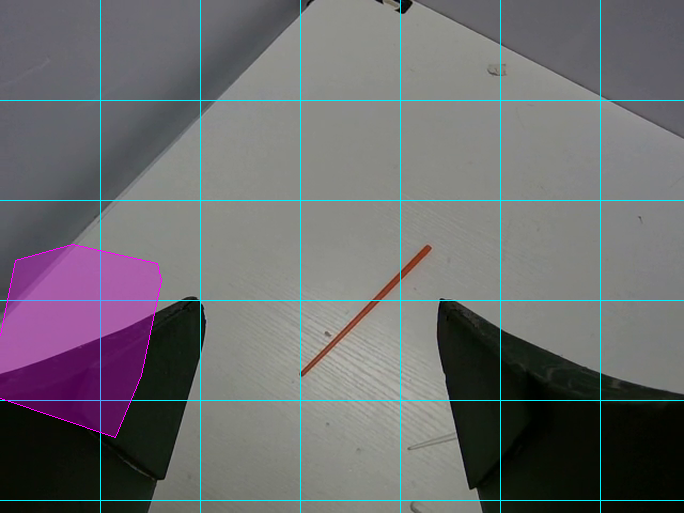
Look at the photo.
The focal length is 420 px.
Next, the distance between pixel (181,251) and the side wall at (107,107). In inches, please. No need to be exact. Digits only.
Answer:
6
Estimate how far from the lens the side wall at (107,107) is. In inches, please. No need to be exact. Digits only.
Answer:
16
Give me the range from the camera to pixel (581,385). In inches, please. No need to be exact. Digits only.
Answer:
3
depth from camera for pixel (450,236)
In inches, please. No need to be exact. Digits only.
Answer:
18
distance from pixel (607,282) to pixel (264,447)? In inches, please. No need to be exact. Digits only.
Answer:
16
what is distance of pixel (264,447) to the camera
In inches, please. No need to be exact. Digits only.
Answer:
14
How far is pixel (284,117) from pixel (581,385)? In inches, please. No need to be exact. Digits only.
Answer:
19
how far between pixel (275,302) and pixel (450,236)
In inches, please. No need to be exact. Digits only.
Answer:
8
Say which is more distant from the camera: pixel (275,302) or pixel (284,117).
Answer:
pixel (284,117)
